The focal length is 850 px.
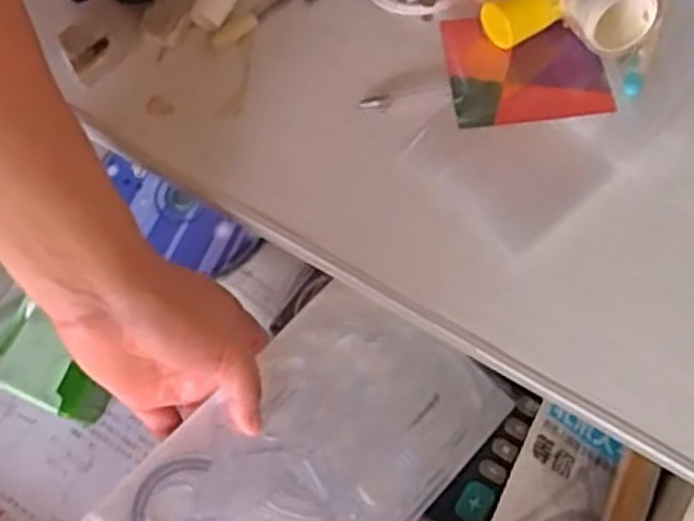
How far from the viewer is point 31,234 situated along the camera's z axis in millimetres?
371

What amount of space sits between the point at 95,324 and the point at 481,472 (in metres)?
0.232

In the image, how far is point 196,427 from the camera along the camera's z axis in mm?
443

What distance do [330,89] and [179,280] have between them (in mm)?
122

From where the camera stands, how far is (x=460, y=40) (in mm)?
434

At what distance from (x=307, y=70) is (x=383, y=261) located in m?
0.112

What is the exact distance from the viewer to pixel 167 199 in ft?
1.706

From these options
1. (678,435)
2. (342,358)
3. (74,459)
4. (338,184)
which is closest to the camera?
(678,435)

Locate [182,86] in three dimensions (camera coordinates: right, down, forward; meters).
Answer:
(-0.086, -0.091, 0.441)

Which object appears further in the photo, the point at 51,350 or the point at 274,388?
the point at 51,350

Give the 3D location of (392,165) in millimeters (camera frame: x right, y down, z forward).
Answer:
(22, -47, 416)

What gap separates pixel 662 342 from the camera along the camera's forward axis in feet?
1.276

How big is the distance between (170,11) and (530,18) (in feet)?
0.596

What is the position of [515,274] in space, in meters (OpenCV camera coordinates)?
(0.079, 0.006, 0.399)

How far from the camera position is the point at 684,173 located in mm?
408

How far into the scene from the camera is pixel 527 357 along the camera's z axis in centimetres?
38.7

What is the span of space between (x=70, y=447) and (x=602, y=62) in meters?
0.376

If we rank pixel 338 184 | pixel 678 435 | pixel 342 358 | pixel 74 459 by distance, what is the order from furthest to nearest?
pixel 74 459, pixel 342 358, pixel 338 184, pixel 678 435

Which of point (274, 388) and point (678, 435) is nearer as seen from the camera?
point (678, 435)

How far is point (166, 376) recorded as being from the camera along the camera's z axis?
434mm

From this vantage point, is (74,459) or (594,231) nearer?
(594,231)

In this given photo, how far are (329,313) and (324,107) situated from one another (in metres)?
0.110

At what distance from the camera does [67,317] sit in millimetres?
391
